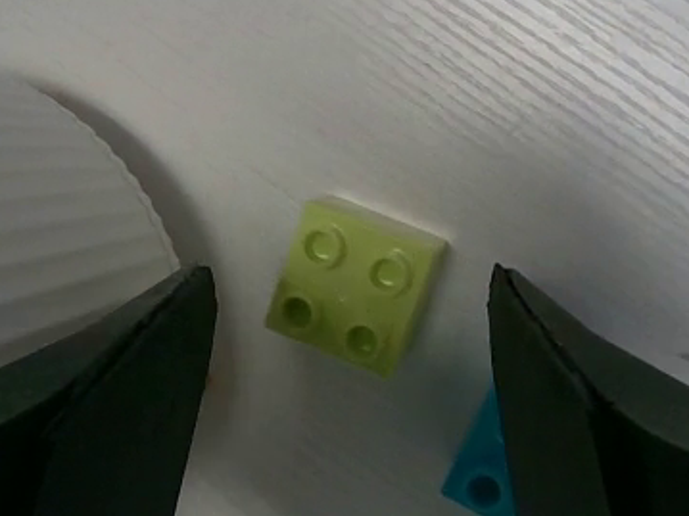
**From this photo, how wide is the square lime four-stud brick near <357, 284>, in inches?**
1.3 inches

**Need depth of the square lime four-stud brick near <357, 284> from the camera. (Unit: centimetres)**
17.0 centimetres

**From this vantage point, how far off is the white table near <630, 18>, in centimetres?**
16.9 centimetres

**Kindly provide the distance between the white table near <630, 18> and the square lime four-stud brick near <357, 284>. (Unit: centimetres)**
8.6 centimetres

